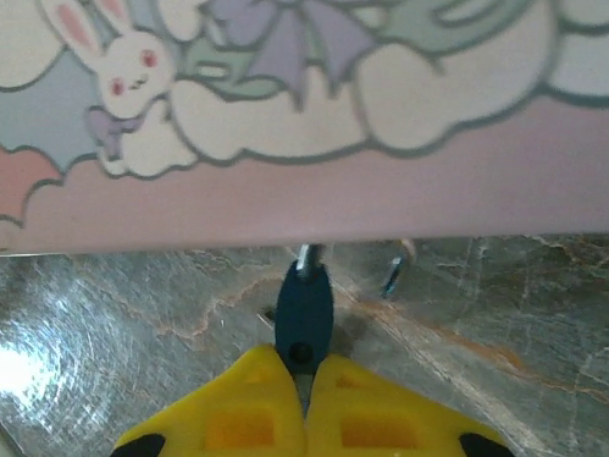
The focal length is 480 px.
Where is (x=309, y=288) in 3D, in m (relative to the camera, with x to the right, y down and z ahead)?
(0.001, 0.012, 0.097)

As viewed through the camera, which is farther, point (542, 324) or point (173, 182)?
point (542, 324)

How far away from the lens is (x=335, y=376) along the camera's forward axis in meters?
0.081

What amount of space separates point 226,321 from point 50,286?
9.2 centimetres

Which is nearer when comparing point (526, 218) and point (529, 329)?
point (526, 218)

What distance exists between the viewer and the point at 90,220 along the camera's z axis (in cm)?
7.0

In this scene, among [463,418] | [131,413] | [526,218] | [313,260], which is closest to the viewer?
[526,218]

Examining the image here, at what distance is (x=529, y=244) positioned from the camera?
0.112 m

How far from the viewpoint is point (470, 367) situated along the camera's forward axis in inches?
4.88

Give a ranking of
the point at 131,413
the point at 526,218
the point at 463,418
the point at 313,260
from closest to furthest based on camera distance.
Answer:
1. the point at 526,218
2. the point at 463,418
3. the point at 313,260
4. the point at 131,413

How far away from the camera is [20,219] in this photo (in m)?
0.079

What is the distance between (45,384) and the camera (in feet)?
0.708

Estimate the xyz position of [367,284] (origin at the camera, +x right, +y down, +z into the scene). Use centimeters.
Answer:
(1.8, 1.5, 13.3)

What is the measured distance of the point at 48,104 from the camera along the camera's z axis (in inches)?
2.75

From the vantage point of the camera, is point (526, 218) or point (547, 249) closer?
point (526, 218)

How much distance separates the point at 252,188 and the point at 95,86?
0.092 feet

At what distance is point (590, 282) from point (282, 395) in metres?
0.077

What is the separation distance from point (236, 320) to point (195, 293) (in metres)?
0.018

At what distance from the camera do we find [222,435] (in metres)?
0.069

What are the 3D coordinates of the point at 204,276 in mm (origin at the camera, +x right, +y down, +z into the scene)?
(-33, 16, 161)

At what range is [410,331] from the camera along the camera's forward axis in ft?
0.426

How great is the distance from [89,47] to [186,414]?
0.171 feet

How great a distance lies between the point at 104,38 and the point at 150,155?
0.056 ft
